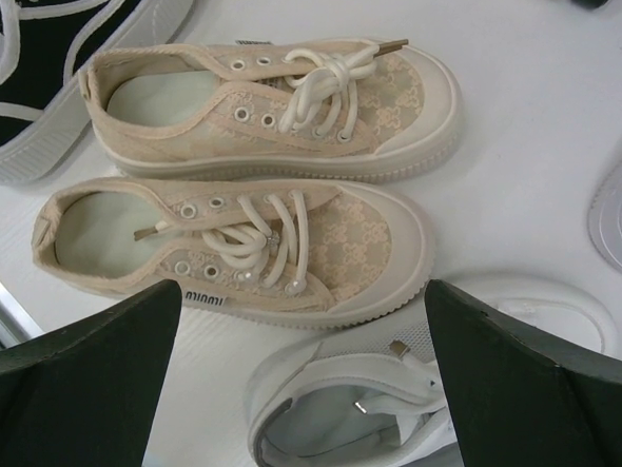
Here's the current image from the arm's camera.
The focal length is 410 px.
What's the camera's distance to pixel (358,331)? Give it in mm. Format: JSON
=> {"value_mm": 251}
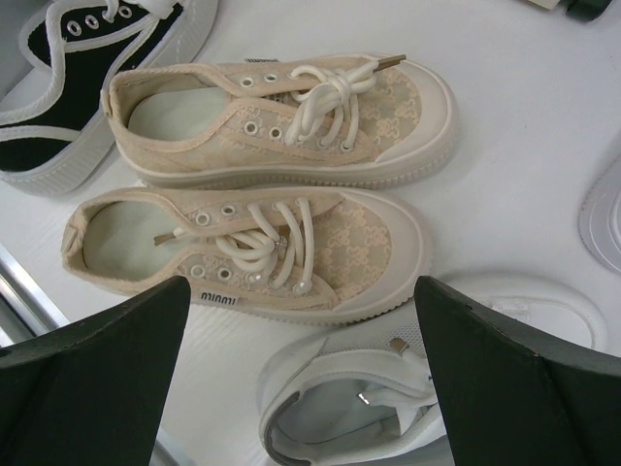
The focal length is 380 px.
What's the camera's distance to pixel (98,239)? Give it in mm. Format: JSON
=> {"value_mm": 235}
